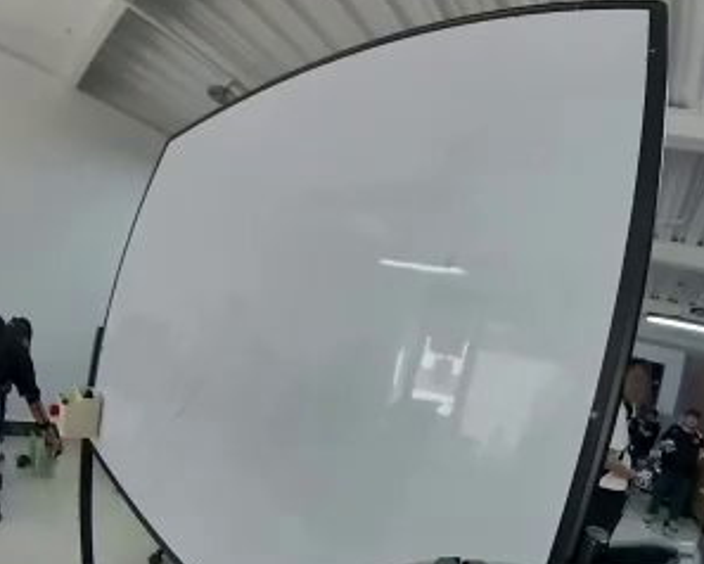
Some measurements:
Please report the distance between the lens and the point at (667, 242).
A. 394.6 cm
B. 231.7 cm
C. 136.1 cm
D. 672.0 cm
B. 231.7 cm
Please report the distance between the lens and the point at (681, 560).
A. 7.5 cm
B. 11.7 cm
B. 11.7 cm
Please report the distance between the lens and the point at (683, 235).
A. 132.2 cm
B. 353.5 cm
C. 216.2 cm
C. 216.2 cm
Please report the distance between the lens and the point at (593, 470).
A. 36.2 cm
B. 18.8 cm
B. 18.8 cm
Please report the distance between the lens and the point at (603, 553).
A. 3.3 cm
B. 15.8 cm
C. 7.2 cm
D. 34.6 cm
B. 15.8 cm
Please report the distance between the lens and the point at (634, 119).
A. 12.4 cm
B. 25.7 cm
B. 25.7 cm
